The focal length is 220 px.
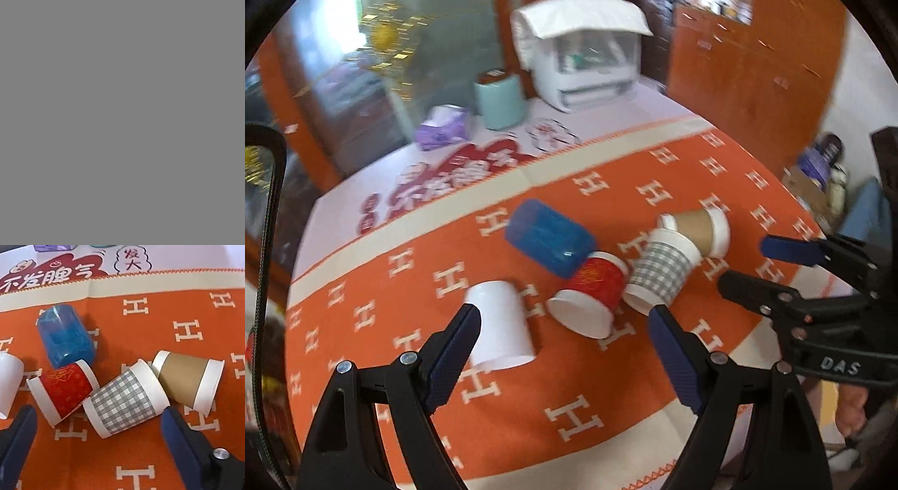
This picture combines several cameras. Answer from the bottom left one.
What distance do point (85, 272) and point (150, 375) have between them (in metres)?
0.38

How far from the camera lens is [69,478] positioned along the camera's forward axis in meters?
0.26

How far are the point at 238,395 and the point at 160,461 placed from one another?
14.8 centimetres

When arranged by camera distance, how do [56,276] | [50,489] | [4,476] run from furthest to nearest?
[56,276], [50,489], [4,476]

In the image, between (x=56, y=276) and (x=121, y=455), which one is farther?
(x=56, y=276)

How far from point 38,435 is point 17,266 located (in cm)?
55.2

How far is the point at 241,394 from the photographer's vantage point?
0.963ft

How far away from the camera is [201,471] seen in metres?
0.07

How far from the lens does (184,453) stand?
0.09 metres

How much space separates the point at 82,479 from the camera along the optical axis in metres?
0.25

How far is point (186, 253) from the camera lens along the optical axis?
51.5 cm

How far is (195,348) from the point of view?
345mm

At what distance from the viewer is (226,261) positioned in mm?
483

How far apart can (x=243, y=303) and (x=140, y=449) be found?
344 millimetres

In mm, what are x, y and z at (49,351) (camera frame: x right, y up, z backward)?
(-111, 24, -322)

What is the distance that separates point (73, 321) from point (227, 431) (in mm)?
277

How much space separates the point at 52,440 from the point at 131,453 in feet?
0.36

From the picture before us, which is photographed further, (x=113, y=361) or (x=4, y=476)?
(x=113, y=361)

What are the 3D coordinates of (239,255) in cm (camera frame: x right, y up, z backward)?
(33.5, 30.1, -49.6)

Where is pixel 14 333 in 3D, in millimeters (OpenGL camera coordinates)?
(-221, 70, -412)

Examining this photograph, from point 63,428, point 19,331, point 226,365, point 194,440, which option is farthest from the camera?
point 19,331

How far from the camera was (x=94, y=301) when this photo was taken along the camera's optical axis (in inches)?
17.16

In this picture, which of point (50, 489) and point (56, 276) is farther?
point (56, 276)
